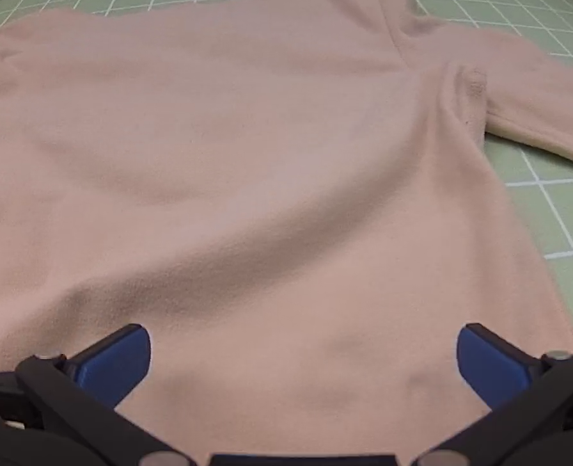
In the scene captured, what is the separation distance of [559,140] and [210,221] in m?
0.200

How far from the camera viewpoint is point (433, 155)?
8.72 inches

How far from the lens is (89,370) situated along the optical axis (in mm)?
95

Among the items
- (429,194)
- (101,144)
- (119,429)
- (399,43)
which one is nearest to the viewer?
(119,429)

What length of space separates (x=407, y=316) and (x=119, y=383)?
0.355ft

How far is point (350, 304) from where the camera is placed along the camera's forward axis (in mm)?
178

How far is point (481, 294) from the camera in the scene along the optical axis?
0.180 m

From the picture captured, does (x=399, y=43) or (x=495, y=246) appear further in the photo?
(x=399, y=43)

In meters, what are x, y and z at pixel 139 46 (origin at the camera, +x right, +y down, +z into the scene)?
(-0.104, -0.129, 0.303)

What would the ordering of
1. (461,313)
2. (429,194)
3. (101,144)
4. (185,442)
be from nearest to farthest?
(185,442)
(461,313)
(429,194)
(101,144)

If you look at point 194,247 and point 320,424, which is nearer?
point 320,424

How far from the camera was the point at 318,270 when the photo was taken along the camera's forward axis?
188 millimetres

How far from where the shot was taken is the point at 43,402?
70mm

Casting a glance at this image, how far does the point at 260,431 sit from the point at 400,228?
0.103 meters

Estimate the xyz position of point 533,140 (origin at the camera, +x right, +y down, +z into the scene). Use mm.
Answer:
(140, -51, 241)

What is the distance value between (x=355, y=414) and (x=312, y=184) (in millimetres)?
104

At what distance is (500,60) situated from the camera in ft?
0.988

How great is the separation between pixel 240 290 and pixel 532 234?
5.44 inches

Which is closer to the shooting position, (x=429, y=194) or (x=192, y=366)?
(x=192, y=366)

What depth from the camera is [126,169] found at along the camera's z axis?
222 mm

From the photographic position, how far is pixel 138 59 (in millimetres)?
287

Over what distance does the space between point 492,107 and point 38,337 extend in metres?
0.268

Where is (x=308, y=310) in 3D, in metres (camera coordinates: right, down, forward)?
(0.008, 0.029, 0.177)
